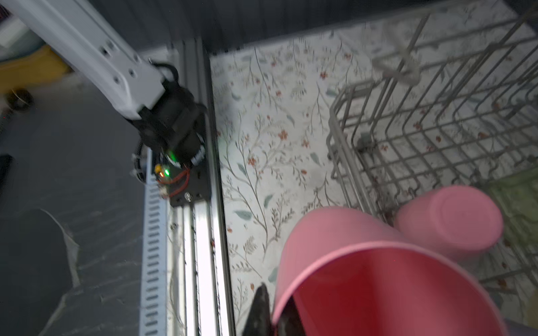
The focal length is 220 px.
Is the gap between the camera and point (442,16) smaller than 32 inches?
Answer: yep
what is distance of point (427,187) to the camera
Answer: Point (427,187) sits about 14.3 inches away.
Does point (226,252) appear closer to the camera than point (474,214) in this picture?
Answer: nope
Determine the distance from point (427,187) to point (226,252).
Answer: Around 13.5 inches.
